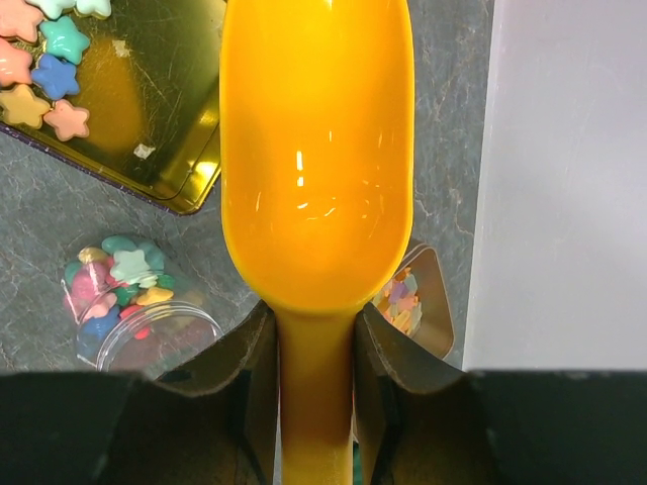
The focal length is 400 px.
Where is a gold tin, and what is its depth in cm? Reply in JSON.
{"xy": [147, 76], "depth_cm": 26.0}
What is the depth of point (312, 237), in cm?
12.2
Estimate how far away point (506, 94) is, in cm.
49.5
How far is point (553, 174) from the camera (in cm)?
48.2
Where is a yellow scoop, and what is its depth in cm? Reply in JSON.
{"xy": [317, 71], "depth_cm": 11.4}
